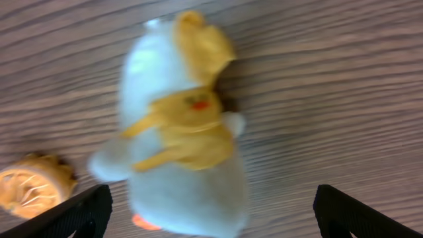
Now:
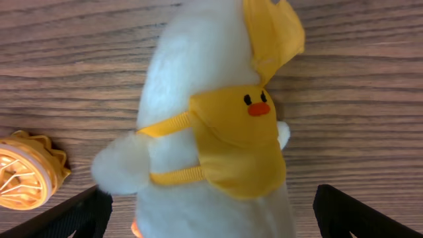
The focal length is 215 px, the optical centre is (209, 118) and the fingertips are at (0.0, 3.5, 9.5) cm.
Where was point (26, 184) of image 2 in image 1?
[42, 195]
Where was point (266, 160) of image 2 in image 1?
[212, 139]
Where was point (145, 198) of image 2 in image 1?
[131, 182]
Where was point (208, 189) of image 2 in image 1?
[173, 166]
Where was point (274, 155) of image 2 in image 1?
[218, 134]
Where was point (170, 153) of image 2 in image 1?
[143, 146]
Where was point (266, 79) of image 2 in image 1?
[205, 83]
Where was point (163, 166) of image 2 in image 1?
[140, 157]
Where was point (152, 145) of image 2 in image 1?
[129, 142]
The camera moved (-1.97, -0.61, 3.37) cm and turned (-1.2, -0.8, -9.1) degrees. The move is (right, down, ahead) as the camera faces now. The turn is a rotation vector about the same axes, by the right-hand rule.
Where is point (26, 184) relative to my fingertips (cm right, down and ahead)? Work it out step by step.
Match in image 1: (42, 195)
Lens distortion: small
With the camera's turn undone = (42, 195) rotated by (1.2, 0.8, 9.1) degrees = (38, 163)
Disparity in y = 163 - 184 = -21 px
Pixels from centre = 163 - 118 = 45 px
Depth = (focal length * move down - pixels from centre * move ahead) / disparity = (215 * (-0.61) - 45 * 3.37) / (-21) = (-131.15 - 151.65) / (-21) = -282.8 / (-21) = 13.5 cm
Right of the camera = (x - centre x) * depth / focal length = (26 - 209) * 13.5 / 215 = -11.5 cm
Down from the camera = (y - centre y) * depth / focal length = (184 - 118) * 13.5 / 215 = 4.1 cm
From the fingertips = (right, down, depth) - fingertips = (-11.5, 4.1, 13.5) - (0.0, 3.5, 9.5) = (-11.5, 0.6, 4.0) cm
Would the fingertips close on that exact spot? no
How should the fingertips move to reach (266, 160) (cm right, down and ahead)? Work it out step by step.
Match in image 1: (212, 139)
Lens distortion: small
With the camera's turn undone = (212, 139) rotated by (1.2, 0.8, 9.1) degrees = (212, 135)
Disparity in x = 212 - 266 = -54 px
Pixels from centre = 212 - 209 = 3 px
Depth = (focal length * move right - pixels from centre * move ahead) / disparity = (215 * (-1.97) - 3 * 3.37) / (-54) = (-423.55 - 10.11) / (-54) = -433.66 / (-54) = 8.0 cm
Right of the camera = (x - centre x) * depth / focal length = (266 - 209) * 8.0 / 215 = 2.1 cm
Down from the camera = (y - centre y) * depth / focal length = (160 - 118) * 8.0 / 215 = 1.6 cm
From the fingertips = (right, down, depth) - fingertips = (2.1, 1.6, 8.0) - (0.0, 3.5, 9.5) = (2.1, -1.9, -1.5) cm
Would the fingertips close on that exact spot? no
